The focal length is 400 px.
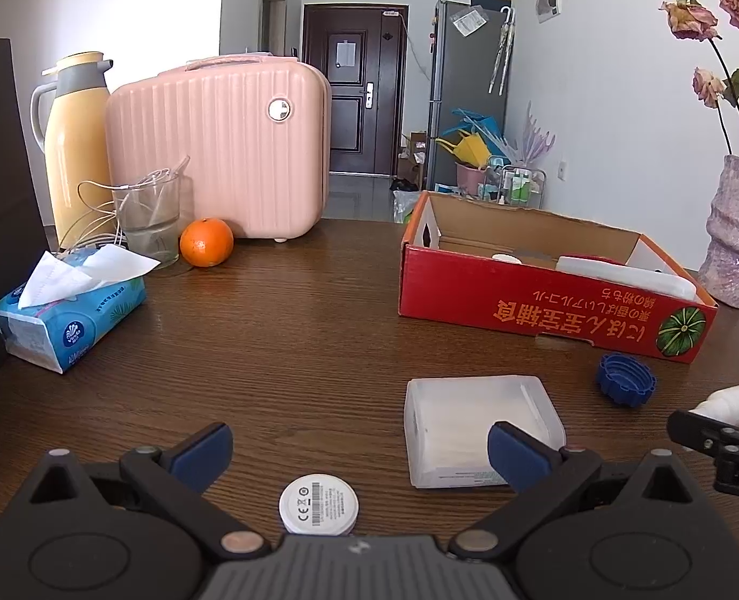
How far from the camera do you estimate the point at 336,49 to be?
12.989 ft

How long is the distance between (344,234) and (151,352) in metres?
0.320

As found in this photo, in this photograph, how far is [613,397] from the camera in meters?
0.265

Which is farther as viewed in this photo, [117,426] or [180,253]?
[180,253]

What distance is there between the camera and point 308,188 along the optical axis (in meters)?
0.474

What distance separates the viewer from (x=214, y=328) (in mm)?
335

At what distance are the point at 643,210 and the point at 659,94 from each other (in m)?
0.394

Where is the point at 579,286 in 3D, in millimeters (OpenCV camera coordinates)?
(180, -14, 311)

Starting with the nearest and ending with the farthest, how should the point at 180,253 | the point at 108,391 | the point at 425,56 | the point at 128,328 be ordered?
the point at 108,391
the point at 128,328
the point at 180,253
the point at 425,56

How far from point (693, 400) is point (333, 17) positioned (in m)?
4.877

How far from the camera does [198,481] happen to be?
0.332 ft

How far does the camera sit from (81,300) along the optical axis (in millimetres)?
281

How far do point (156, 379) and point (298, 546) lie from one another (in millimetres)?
261

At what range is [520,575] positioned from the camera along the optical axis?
0.047 m

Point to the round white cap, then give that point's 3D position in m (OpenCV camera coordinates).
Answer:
[318,511], at (-0.025, 0.105, 0.179)

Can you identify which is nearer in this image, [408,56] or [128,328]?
[128,328]

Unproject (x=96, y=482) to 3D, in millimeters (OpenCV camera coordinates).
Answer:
(-65, 43, 72)

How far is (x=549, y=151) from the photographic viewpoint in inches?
72.70
